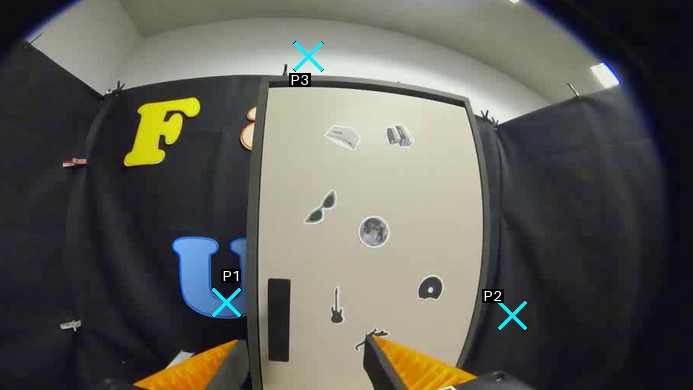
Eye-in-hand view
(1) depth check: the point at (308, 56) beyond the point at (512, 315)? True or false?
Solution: True.
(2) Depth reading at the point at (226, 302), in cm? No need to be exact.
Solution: I'd estimate 67 cm.
